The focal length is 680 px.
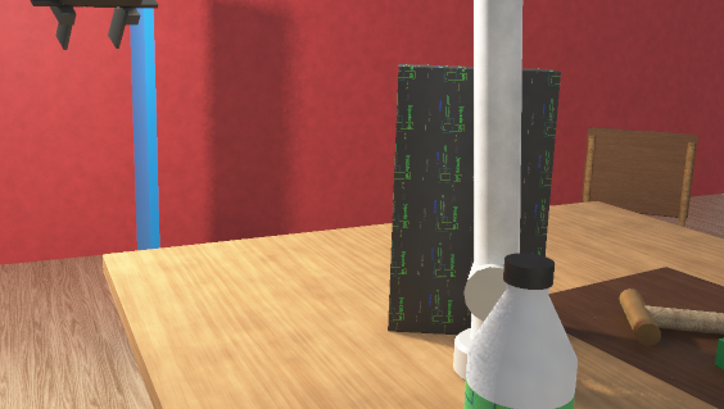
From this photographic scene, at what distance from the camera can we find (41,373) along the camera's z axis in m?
2.43

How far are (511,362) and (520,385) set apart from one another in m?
0.01

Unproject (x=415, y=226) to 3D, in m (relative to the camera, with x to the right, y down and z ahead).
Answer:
(0.059, 0.024, 0.755)

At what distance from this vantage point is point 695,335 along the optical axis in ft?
2.63

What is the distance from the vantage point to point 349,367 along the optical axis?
702 mm

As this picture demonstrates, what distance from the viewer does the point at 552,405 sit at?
0.41 metres

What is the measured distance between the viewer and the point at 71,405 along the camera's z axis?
2232 mm

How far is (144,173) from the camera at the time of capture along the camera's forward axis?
8.070ft

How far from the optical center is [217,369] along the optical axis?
0.69 m

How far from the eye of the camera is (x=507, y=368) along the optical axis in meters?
0.40

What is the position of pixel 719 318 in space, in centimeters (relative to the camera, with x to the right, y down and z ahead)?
(41.4, 13.2, 79.2)

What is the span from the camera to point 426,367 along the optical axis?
70.6 centimetres

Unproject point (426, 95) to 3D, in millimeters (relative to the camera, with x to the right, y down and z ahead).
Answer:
(69, -116, 720)

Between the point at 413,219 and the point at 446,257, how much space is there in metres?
0.06
